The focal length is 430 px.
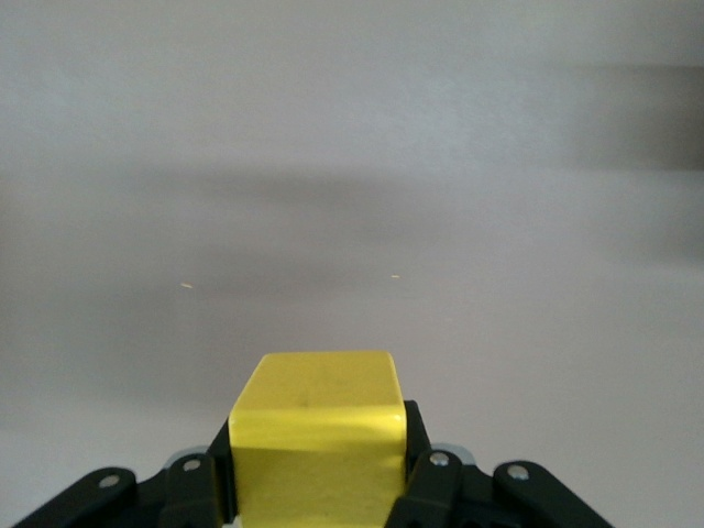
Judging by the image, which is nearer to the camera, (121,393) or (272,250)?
(272,250)

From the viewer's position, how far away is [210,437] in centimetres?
56.1

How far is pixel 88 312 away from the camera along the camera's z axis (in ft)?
1.713

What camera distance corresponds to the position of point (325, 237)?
48.3 cm

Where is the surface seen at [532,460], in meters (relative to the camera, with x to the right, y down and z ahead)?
(0.230, 0.251, 0.545)

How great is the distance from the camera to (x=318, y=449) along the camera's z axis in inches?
4.50

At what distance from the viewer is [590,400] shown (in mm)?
519

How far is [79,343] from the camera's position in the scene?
534 millimetres

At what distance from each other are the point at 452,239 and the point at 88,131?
0.420m

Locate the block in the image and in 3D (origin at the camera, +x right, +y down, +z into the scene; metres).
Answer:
[319, 403], at (-0.010, 0.039, 0.120)

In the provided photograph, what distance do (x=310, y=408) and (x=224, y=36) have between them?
0.436 meters

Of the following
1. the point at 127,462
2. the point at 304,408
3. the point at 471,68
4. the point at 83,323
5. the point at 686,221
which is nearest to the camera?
the point at 304,408

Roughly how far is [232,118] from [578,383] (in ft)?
1.659

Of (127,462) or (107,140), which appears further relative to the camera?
(127,462)

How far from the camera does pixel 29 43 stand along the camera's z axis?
443 mm

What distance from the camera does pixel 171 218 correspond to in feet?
1.594

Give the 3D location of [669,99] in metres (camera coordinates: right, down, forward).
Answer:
(0.319, -0.169, 0.427)

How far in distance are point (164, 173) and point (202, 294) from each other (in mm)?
145
